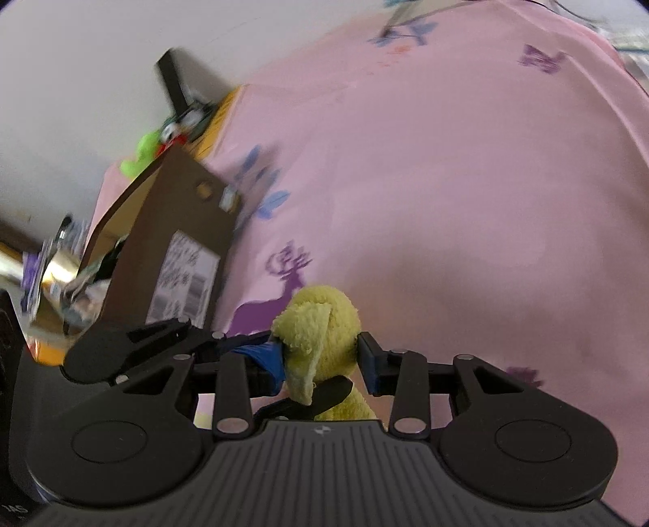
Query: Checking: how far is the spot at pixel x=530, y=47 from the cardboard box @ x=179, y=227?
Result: 39.0 cm
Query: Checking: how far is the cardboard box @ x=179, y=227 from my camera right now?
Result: 26.2 cm
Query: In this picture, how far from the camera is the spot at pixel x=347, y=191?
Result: 24.2 cm
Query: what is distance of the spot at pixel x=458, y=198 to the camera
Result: 18.0 cm
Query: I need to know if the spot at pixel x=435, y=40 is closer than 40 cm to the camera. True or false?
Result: True
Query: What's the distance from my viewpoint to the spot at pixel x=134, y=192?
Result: 34.9 cm
